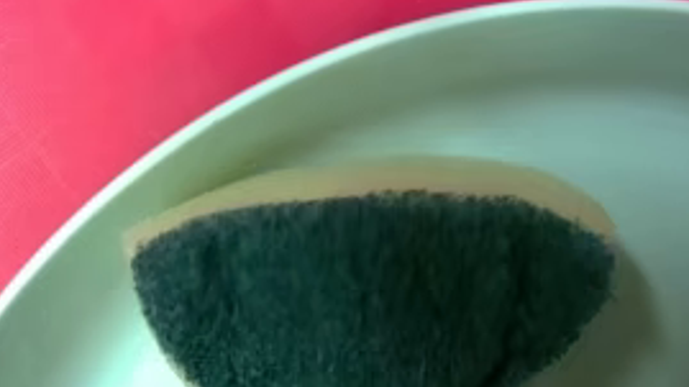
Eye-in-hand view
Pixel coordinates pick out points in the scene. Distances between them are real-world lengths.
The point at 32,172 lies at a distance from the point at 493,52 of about 0.063 m.
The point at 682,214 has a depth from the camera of 0.116 m.
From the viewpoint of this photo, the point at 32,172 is 0.114 m away.
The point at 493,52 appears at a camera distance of 0.106 m.
